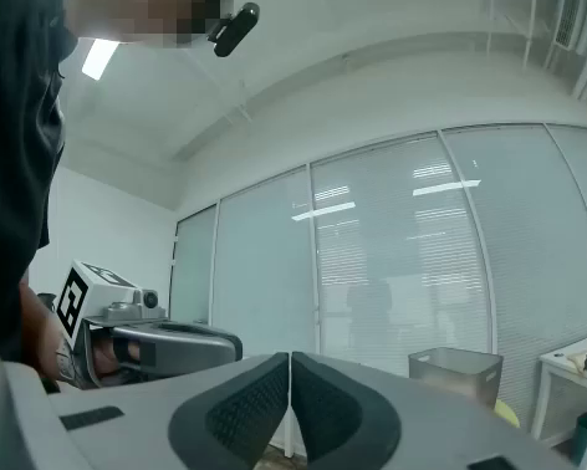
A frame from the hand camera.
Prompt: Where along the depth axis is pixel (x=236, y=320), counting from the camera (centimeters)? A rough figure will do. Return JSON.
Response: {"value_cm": 152}

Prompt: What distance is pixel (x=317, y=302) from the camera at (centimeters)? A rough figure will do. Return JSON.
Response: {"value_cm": 124}

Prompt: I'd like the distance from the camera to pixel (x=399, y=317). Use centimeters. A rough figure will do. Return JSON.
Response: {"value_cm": 98}

